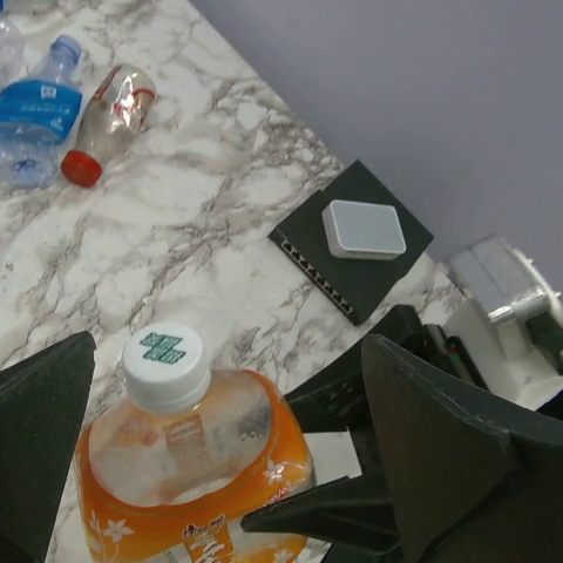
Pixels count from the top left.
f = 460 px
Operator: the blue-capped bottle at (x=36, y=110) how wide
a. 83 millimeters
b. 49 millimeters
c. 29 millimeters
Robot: a
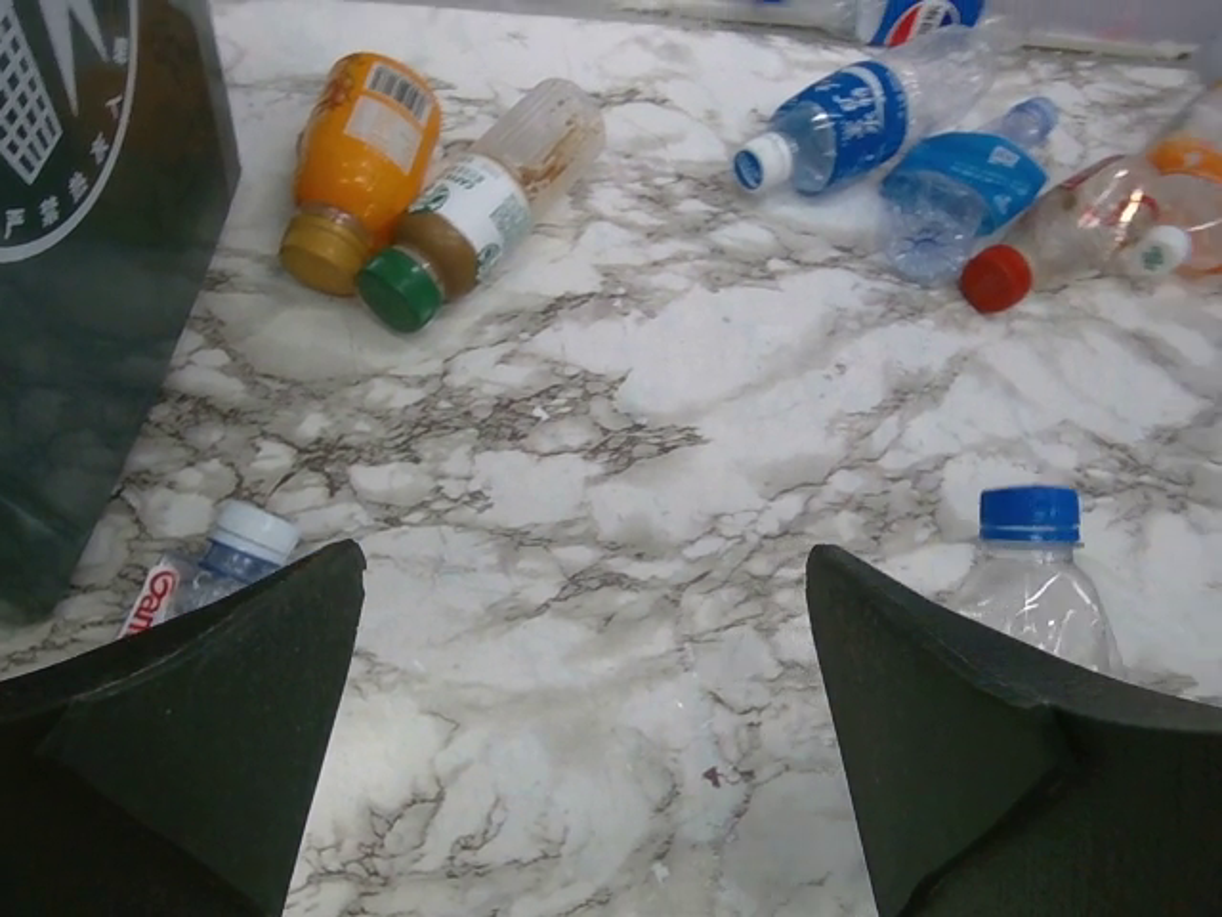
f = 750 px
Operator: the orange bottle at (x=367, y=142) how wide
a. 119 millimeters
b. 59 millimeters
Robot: b
